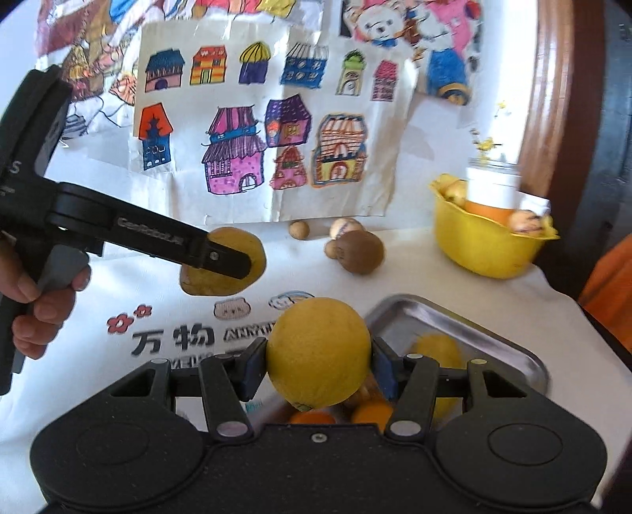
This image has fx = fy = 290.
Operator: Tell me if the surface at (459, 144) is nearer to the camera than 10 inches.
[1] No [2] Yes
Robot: 1
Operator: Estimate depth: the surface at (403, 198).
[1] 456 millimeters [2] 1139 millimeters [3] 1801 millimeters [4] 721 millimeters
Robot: 1
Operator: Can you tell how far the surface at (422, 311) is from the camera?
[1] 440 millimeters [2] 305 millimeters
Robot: 2
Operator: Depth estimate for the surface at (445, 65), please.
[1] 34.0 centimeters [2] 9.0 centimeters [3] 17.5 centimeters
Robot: 1
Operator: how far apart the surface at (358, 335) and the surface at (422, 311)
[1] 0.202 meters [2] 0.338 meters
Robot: 1
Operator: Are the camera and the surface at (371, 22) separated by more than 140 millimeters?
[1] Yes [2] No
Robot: 1
